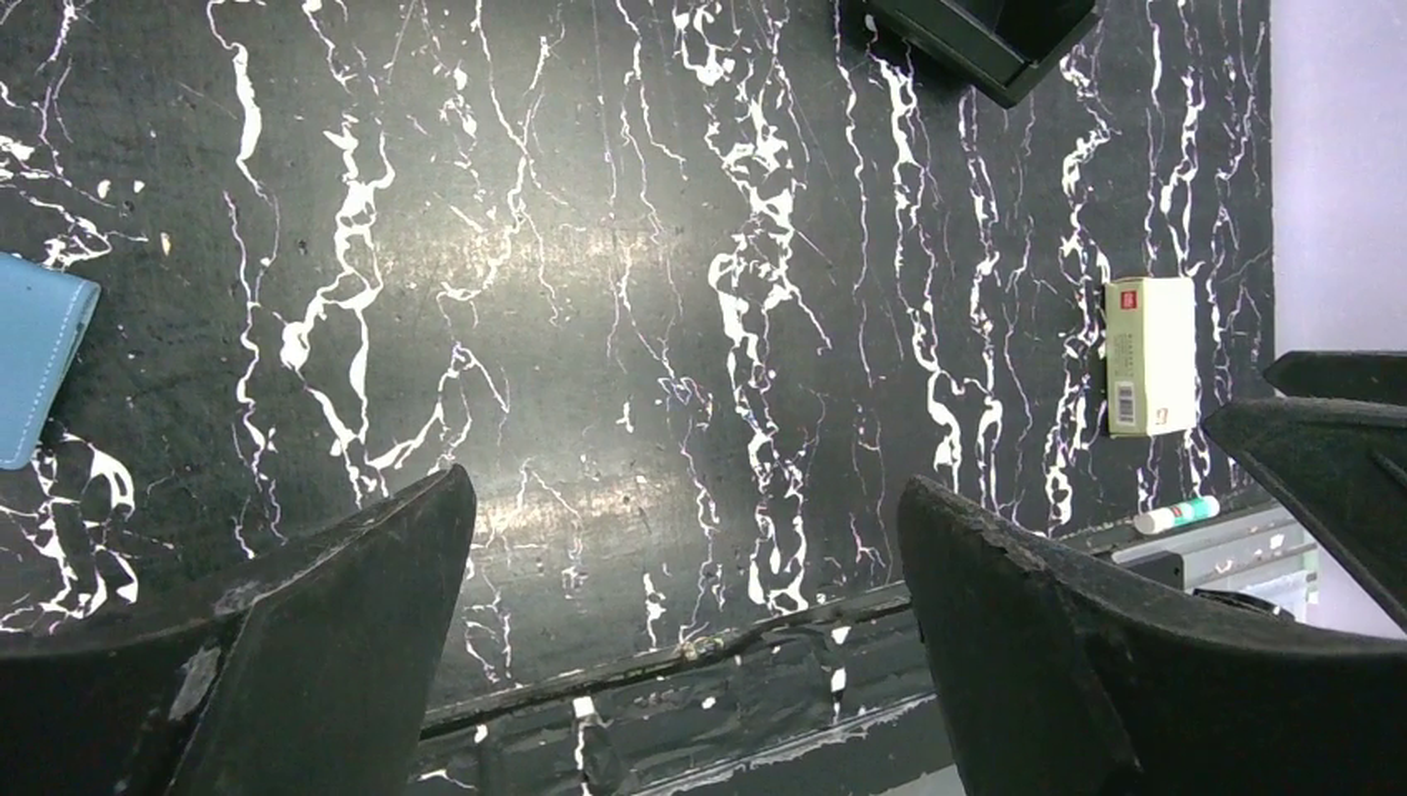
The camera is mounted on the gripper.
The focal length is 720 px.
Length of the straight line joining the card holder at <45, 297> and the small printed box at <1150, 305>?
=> 0.616 m
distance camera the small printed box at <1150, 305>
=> 0.501 m
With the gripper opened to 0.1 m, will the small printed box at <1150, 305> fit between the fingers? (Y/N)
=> Y
